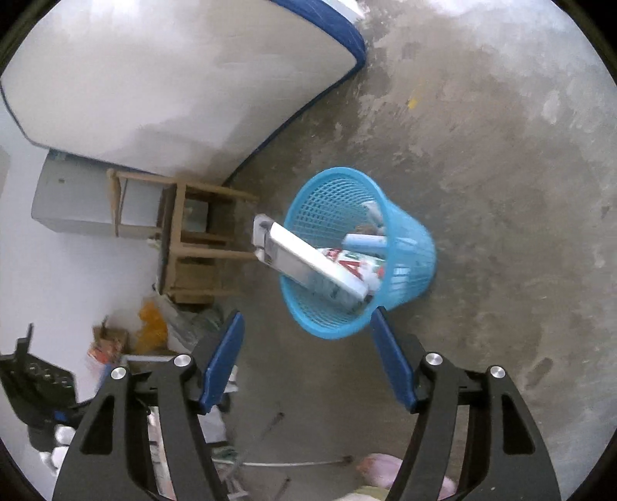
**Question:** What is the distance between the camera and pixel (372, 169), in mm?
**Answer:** about 526 mm

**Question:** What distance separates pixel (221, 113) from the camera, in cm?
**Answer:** about 83.0 cm

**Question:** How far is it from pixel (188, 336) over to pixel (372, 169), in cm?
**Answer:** about 140.6 cm

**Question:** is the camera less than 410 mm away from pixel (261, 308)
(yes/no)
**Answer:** no

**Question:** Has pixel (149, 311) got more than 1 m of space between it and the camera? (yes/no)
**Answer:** yes

